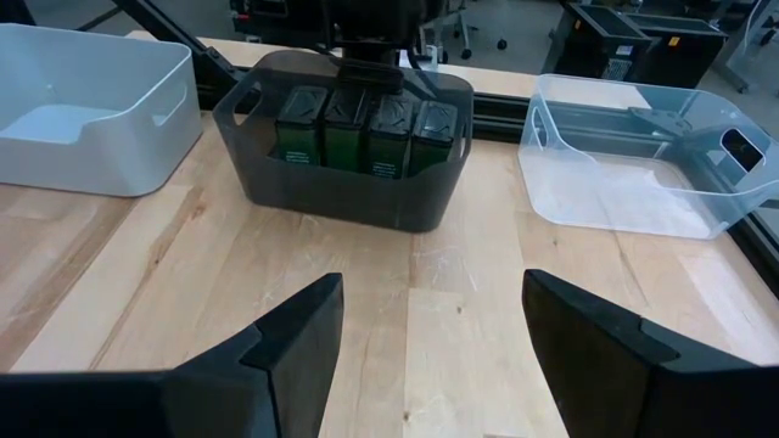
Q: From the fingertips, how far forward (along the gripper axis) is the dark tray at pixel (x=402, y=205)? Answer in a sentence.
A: For the fingertips to be even with the dark tray at pixel (x=402, y=205), the arm must advance 19.7 cm.
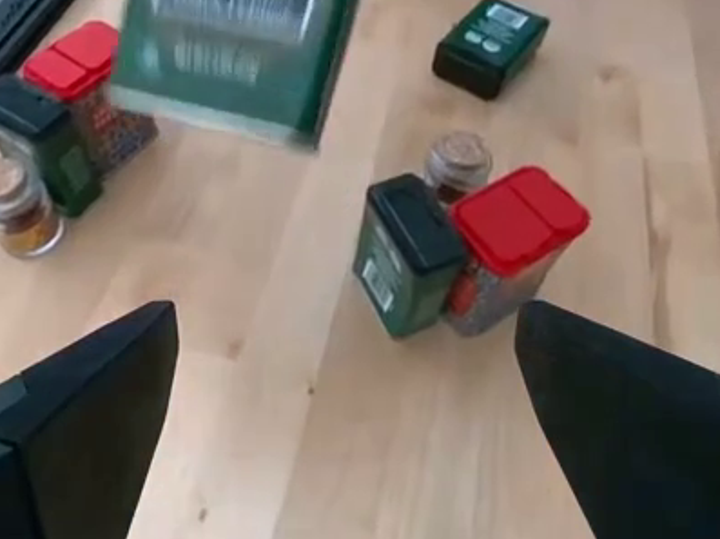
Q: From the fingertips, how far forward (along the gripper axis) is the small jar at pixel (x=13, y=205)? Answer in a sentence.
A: For the fingertips to be even with the small jar at pixel (x=13, y=205), the arm must advance 22.9 cm.
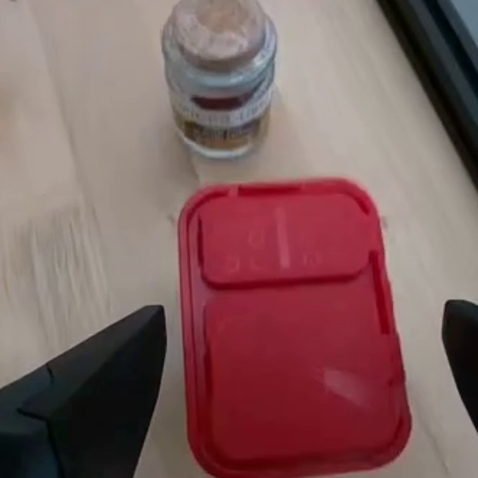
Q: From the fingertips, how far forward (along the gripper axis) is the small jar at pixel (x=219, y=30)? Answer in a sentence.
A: For the fingertips to be even with the small jar at pixel (x=219, y=30), the arm must advance 6.7 cm.
